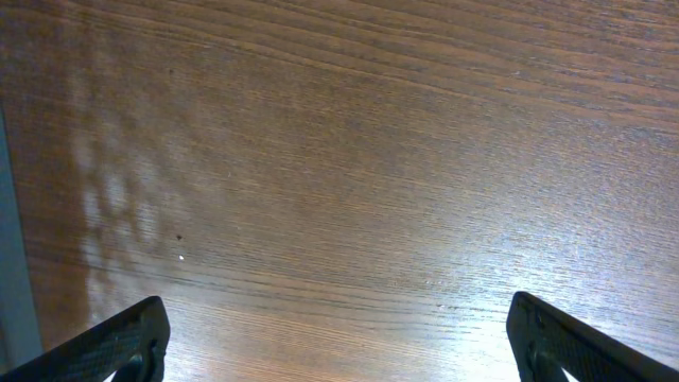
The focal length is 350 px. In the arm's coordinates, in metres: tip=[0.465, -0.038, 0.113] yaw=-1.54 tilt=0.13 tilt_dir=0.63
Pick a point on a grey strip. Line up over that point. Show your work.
Grey strip: pixel (19, 334)
Spot straight below the gripper: (353, 179)
Offset right in the image ≈ -0.249 m
Offset up in the image ≈ -0.129 m
Image right, in the arm's axes = (cos(yaw), sin(yaw)) = (cos(-1.54), sin(-1.54)) = (0.031, -1.000)
Image up, in the arm's axes = (-sin(yaw), cos(yaw)) = (1.000, 0.031)
Move = offset right × image right + offset up × image up = -0.249 × (0.031, -1.000) + (-0.129) × (1.000, 0.031) = (-0.137, 0.245) m
Target = tip + move = (0.465, -0.038) + (-0.137, 0.245) = (0.328, 0.207) m
Length of the move = √((-0.137)² + 0.245²) = 0.281 m
Lined up to begin with (within 0.02 m)? 0.281 ≥ 0.02, so no
